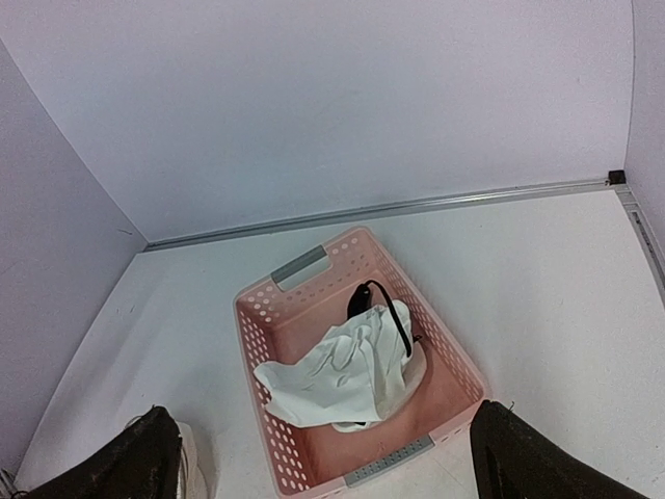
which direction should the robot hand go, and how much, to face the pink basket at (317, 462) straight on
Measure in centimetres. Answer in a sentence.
In the wrist camera view, aligning the jaws with the pink basket takes a move of 0.9 centimetres left and 27.8 centimetres down.
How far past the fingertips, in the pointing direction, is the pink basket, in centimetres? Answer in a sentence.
The approach-axis offset between the TCP and the pink basket is 15.0 centimetres.
